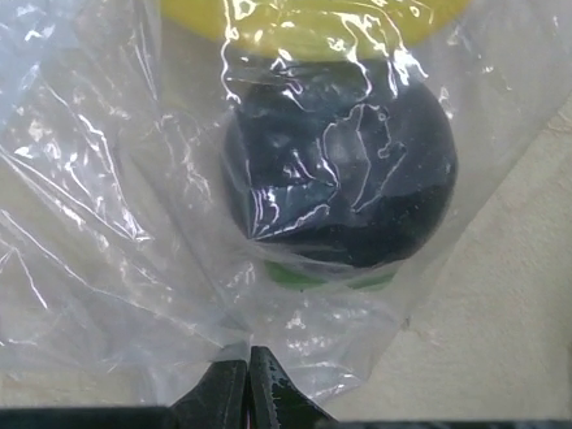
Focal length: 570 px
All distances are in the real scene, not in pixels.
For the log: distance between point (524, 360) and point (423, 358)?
Around 4.1 cm.
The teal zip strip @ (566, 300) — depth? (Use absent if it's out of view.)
absent
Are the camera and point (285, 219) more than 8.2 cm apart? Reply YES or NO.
YES.
